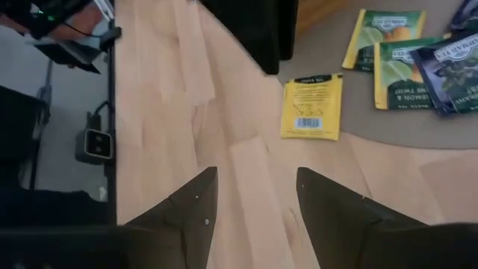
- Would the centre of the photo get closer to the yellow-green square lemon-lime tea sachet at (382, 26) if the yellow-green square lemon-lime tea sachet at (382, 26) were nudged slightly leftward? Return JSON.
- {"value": "yes"}
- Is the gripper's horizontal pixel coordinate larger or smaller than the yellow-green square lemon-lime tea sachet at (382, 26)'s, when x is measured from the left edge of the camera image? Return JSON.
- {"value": "smaller"}
